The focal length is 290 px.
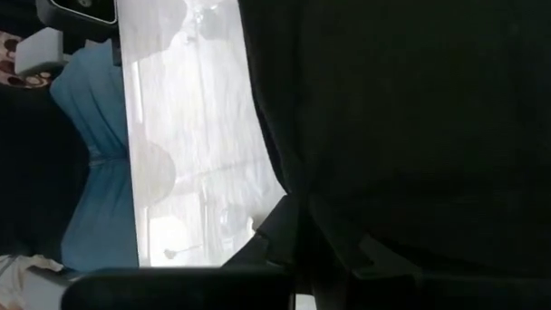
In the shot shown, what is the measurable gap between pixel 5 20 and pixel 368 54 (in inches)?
66.30

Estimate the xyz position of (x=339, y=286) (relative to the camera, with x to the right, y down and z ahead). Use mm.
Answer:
(15, 31, 68)

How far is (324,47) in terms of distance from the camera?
12.5 centimetres

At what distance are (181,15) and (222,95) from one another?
0.067 meters

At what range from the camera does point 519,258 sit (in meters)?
0.094

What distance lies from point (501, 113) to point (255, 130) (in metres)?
0.100

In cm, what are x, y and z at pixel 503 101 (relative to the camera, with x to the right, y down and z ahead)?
(7.5, -1.8, 9.6)

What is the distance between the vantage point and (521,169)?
0.093 meters

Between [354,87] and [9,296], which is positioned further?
[9,296]

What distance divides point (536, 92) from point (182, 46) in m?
0.174

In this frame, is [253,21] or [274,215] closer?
[274,215]

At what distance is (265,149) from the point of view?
0.472ft

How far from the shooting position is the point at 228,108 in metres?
0.158

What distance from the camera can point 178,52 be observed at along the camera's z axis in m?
0.185

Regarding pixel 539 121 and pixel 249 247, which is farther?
pixel 539 121

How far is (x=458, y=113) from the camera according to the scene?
10.1 cm

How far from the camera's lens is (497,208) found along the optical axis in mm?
96

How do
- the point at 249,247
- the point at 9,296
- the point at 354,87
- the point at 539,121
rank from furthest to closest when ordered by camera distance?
the point at 9,296
the point at 354,87
the point at 539,121
the point at 249,247

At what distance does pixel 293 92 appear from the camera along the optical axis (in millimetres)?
129

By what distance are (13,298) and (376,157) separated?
1269mm

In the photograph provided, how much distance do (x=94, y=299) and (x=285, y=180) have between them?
0.317 ft

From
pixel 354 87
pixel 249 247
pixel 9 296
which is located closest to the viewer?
pixel 249 247

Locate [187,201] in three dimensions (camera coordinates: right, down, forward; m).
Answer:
(-0.053, 0.028, 0.175)
